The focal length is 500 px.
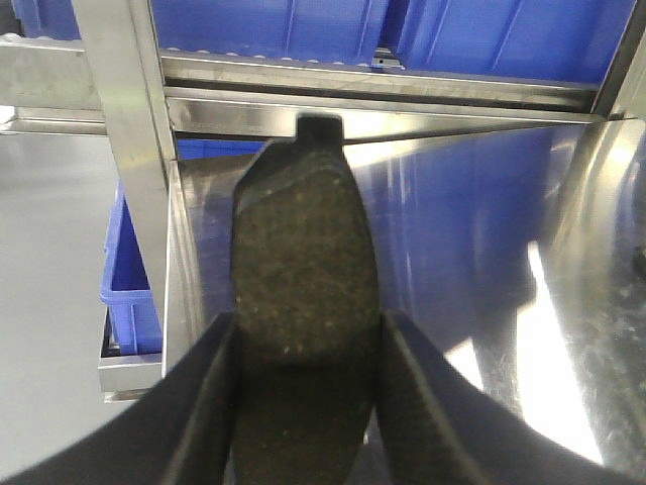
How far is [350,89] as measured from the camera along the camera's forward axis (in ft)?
2.017

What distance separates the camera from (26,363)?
1.236 metres

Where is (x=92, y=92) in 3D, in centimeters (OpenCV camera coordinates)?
(-23.5, -13.8, 54.1)

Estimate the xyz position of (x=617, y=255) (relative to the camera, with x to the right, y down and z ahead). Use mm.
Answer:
(279, 32, 458)

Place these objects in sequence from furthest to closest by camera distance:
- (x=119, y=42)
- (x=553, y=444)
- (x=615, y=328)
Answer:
1. (x=119, y=42)
2. (x=615, y=328)
3. (x=553, y=444)

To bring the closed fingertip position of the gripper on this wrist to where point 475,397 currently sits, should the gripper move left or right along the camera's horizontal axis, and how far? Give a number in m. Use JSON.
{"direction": "right", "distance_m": 0.027}

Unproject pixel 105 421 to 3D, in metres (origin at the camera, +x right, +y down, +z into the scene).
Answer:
(-0.447, 0.439, 1.098)

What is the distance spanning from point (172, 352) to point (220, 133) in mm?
288

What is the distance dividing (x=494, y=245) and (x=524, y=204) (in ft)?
0.271

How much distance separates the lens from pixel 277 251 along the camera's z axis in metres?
0.104

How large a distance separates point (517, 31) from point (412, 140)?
0.219m

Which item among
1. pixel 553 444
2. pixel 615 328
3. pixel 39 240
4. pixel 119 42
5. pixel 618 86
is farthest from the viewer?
pixel 39 240

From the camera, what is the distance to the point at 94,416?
1138mm

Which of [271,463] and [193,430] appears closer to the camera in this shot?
[193,430]

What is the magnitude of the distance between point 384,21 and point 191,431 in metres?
0.691

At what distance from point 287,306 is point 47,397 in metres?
1.286

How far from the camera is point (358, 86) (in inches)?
24.19

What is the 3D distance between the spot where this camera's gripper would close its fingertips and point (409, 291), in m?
0.307

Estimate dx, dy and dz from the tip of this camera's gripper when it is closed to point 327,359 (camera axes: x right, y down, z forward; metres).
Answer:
(0.003, 0.000, -0.011)

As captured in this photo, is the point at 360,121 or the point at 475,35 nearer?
the point at 360,121

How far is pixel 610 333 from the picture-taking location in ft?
1.265

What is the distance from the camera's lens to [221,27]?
630 mm

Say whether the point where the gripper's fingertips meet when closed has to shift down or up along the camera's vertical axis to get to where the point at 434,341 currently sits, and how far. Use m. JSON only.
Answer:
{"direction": "down", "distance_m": 0.060}

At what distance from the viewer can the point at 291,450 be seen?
0.118 metres

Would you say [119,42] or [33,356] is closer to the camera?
[119,42]

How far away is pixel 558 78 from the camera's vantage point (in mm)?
722

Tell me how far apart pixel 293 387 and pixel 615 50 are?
0.712 meters
